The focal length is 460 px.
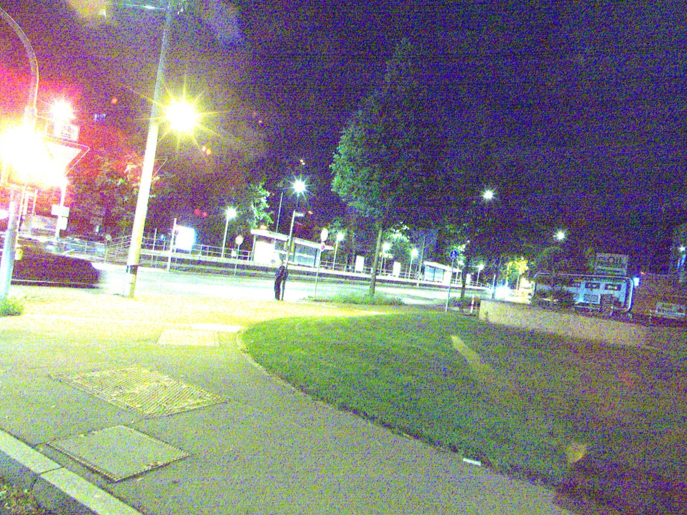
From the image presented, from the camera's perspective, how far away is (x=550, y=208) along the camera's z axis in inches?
2370

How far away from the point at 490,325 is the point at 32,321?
7945 mm

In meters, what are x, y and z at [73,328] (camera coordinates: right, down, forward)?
(-4.47, 1.14, 7.78)

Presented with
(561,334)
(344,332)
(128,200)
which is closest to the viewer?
(561,334)

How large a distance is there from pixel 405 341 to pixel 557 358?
216 cm

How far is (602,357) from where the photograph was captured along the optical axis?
6.08 meters

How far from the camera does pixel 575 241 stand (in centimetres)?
5987

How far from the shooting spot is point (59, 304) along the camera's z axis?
1076 cm

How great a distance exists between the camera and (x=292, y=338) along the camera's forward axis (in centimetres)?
804

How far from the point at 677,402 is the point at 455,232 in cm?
3229

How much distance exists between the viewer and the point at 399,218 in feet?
78.3

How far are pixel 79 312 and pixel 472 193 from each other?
3153 cm

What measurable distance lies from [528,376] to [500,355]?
67cm

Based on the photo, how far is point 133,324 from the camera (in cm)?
896

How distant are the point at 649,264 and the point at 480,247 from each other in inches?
1242

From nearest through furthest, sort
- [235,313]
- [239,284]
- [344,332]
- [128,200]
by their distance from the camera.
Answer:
1. [344,332]
2. [235,313]
3. [239,284]
4. [128,200]

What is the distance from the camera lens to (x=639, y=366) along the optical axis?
19.1 ft

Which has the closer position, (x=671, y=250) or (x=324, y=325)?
(x=324, y=325)

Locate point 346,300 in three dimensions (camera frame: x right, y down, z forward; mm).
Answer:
(174, 2021, 22166)

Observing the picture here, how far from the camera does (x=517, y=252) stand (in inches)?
1614

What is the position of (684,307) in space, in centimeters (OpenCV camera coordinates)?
(4080, 569, 5276)

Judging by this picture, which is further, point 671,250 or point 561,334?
point 671,250

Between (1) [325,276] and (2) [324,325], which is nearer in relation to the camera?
(2) [324,325]
